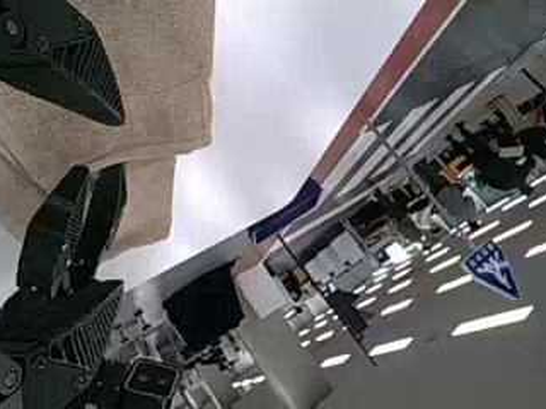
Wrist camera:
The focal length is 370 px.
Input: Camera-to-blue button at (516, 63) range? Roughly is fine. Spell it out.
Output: no blue button in view
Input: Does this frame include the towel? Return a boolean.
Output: true
